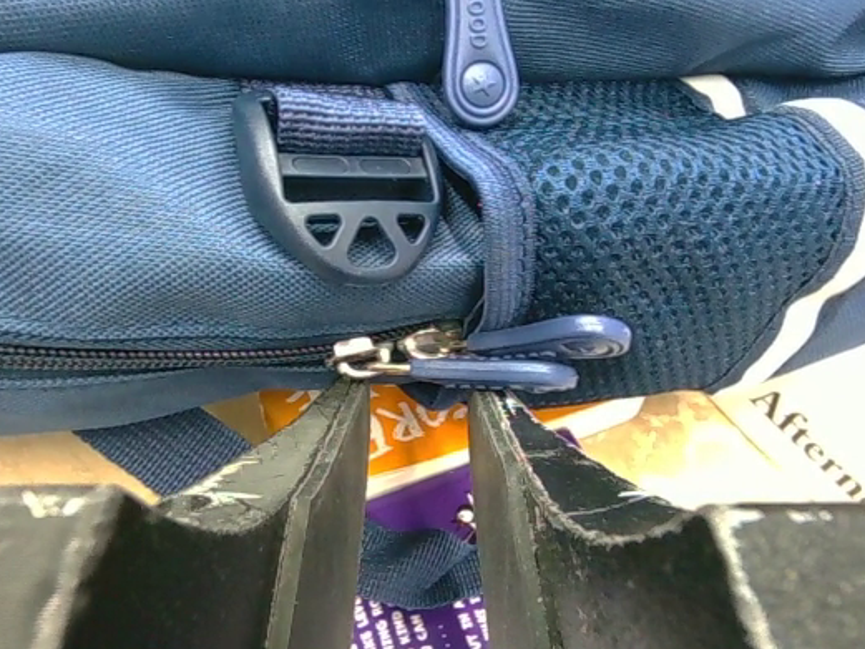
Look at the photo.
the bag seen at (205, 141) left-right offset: left 0.04 metres
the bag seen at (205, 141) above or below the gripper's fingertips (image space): above
